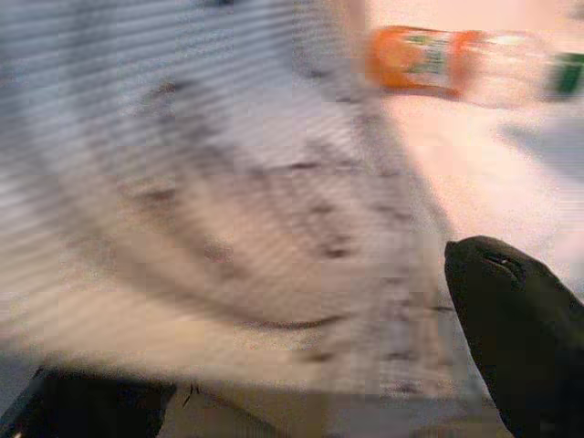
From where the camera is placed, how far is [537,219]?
263mm

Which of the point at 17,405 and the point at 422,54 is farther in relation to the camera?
the point at 422,54

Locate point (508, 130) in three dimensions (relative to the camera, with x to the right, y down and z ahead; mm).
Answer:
(178, -76, 308)

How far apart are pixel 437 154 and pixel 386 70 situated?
107mm

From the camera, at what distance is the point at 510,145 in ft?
0.984

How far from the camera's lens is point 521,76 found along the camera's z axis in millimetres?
332

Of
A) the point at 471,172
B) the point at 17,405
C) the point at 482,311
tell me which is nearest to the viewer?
the point at 17,405

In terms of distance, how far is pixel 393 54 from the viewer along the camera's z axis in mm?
352

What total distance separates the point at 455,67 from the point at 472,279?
12.19 inches

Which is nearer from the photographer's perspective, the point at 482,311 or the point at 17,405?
the point at 17,405

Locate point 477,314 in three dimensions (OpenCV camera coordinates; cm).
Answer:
(4.1, 2.0, 8.3)

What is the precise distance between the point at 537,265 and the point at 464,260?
16mm

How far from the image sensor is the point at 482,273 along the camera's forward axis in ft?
0.272

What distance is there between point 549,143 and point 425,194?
4.09 inches

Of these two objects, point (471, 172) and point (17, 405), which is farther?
point (471, 172)

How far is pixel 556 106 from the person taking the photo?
1.008ft

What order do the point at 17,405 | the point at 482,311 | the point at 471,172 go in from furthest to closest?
the point at 471,172 → the point at 482,311 → the point at 17,405

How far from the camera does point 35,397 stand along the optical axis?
2.40 inches

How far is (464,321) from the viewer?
87 millimetres

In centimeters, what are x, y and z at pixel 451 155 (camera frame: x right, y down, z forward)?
(13.1, -5.5, 31.0)

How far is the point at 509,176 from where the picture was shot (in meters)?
0.286

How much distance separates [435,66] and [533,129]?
0.323ft
